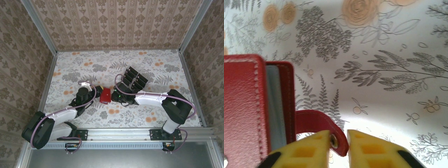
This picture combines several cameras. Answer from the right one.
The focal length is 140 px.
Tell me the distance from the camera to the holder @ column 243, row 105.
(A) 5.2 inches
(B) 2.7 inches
B
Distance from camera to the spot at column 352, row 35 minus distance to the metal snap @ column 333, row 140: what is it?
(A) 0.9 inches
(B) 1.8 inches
B
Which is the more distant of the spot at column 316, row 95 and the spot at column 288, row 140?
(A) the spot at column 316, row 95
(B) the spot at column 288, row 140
A
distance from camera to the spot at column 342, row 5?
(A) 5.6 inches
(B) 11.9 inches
A
